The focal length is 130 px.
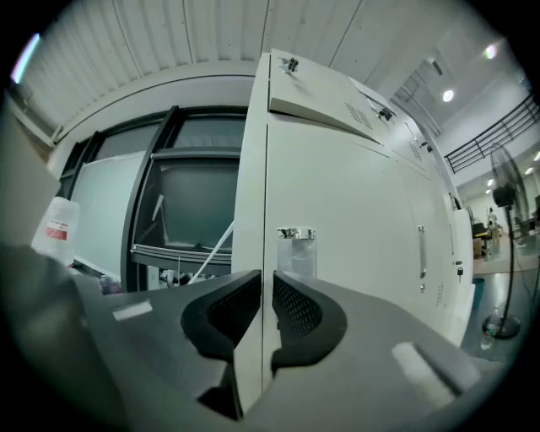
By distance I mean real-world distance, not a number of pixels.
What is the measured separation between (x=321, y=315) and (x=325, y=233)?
0.339 feet

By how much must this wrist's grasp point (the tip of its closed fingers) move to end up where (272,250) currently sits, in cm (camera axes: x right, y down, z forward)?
(0.9, -1.4, 2.3)

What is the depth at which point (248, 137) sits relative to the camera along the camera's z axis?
0.152 m

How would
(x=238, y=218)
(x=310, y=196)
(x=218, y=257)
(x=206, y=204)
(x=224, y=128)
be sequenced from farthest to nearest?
(x=224, y=128), (x=206, y=204), (x=218, y=257), (x=310, y=196), (x=238, y=218)

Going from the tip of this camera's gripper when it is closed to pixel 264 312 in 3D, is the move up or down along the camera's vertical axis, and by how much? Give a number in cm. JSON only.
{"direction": "down", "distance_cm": 5.7}

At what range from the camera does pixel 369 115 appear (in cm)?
23.4

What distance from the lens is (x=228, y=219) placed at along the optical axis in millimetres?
1005

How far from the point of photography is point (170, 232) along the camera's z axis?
974 mm

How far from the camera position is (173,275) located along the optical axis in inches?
26.12

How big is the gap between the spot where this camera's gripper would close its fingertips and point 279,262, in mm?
29

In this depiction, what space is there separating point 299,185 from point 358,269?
0.426ft

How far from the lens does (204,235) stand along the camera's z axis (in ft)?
3.248

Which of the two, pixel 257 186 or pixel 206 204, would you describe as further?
pixel 206 204

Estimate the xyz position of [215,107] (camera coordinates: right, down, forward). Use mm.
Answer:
(-596, -1151, 1098)

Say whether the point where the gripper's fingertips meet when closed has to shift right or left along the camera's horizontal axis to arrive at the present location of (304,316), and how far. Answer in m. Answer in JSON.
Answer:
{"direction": "right", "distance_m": 0.028}

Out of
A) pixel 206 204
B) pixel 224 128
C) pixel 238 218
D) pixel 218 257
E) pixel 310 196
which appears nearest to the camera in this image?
pixel 238 218

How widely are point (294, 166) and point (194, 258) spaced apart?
33.21 inches

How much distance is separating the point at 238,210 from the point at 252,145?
0.087 metres

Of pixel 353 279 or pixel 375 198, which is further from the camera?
pixel 375 198

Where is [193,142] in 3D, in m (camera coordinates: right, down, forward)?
(-0.810, -0.748, 1.133)

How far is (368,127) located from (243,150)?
11.15 inches

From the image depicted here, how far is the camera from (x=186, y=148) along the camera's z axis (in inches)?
34.90

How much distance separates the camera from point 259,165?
14.4 centimetres

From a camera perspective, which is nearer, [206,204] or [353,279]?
[353,279]

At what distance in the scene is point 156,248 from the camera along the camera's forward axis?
688 mm

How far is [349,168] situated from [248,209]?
0.160m

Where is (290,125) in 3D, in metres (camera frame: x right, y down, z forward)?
(0.032, -0.134, 0.172)
